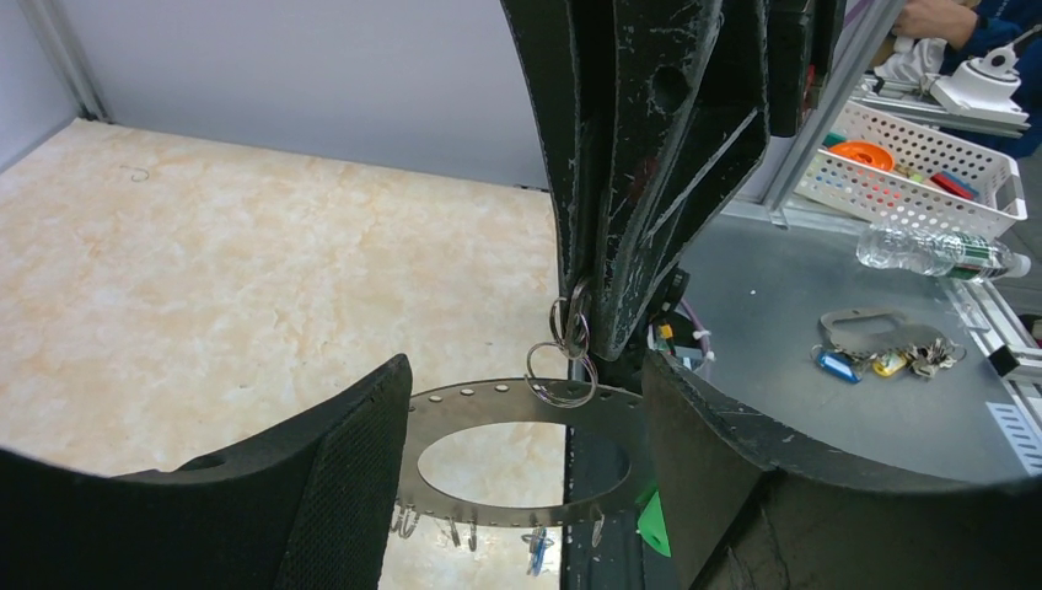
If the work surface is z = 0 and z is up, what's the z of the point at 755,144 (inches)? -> 14.7 inches
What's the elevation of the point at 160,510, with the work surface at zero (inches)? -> 15.2 inches
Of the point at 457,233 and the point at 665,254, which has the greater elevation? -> The point at 665,254
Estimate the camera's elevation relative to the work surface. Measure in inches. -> 17.4 inches
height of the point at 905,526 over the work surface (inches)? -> 15.8 inches
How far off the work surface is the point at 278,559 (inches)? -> 14.1 inches
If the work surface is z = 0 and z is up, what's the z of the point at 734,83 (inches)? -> 15.4 inches
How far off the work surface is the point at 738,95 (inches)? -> 15.3 inches
